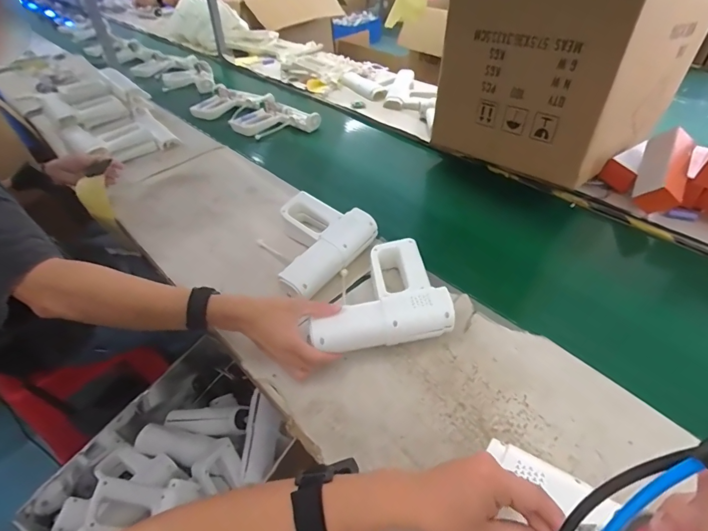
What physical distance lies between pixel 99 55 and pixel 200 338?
82.35 inches

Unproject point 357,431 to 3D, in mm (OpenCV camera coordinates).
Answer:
(5, 215, 507)

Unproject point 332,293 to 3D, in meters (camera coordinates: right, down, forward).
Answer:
(-0.038, 0.049, 0.683)

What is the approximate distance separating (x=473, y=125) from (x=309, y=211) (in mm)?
446

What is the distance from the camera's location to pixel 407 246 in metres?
0.68

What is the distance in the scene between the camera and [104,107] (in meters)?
1.22

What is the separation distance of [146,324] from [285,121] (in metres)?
0.85

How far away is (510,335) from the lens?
593 mm

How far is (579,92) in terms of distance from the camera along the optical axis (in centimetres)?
72.3

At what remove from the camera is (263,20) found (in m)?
2.39

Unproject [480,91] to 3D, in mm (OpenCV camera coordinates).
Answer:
(276, -382, 861)

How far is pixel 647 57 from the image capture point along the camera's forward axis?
734 millimetres

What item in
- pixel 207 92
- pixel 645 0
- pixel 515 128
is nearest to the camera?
pixel 645 0

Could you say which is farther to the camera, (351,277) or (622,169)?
(622,169)

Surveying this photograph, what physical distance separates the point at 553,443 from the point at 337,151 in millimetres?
1064

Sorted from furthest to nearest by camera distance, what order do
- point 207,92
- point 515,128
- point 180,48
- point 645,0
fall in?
point 180,48 > point 207,92 > point 515,128 > point 645,0

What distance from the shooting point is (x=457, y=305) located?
637 mm

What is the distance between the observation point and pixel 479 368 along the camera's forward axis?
0.56 m

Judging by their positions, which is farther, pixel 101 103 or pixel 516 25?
pixel 101 103

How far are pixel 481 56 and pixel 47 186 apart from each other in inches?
40.72

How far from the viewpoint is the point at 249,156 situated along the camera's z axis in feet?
3.94

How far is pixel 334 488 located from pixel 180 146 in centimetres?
108.3

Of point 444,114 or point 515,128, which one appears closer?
point 515,128
